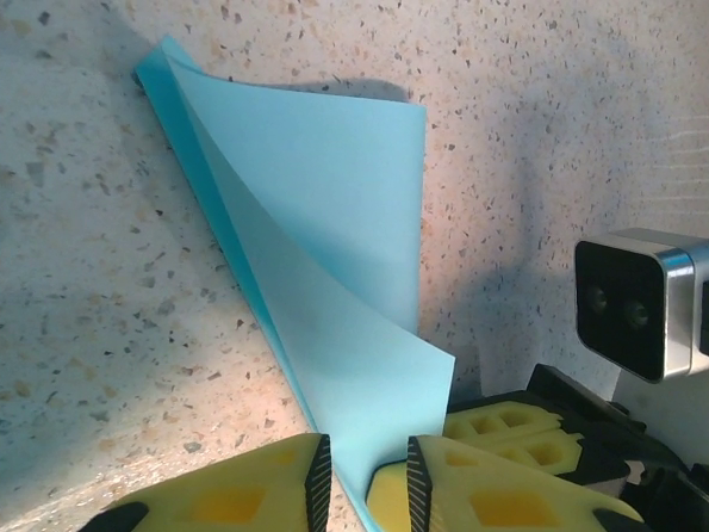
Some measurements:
Need the vertical delta between the gripper's pointing axis and the paper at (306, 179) in end-effector coordinates.
a. 4cm up b. 4cm down
a
Which direction, left or right, aligns the end effector with the paper?
a. left b. right
a
Distance from the jaw tips to the paper along the approach axis?
a. 3cm b. 5cm
b
